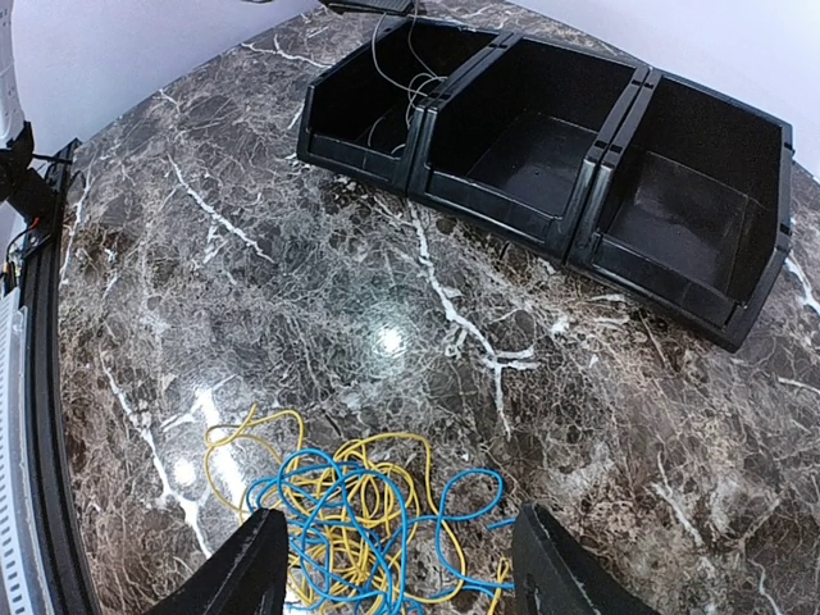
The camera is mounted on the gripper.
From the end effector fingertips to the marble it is twenty-nine centimetres.
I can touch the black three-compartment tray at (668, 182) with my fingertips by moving twenty-two centimetres right, five centimetres up and twenty-five centimetres forward.
